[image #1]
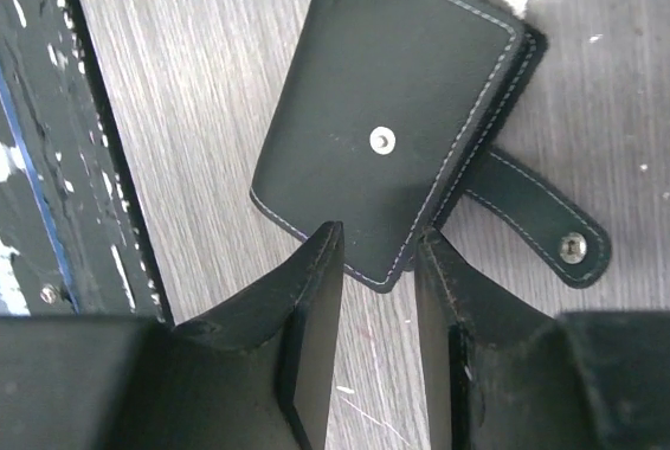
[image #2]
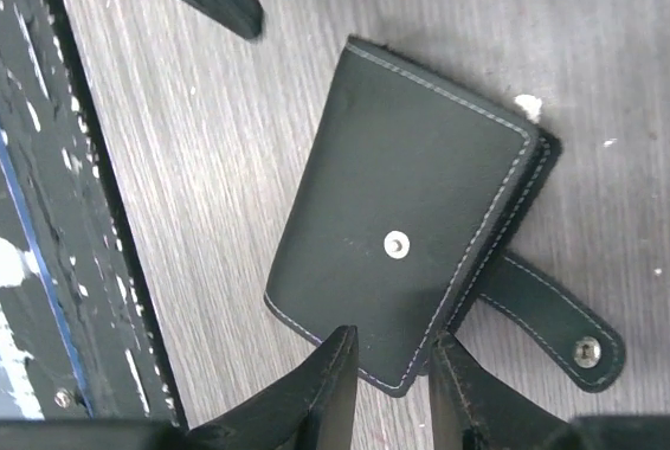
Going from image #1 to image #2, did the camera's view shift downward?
no
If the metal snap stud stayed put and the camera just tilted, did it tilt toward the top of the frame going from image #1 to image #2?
yes
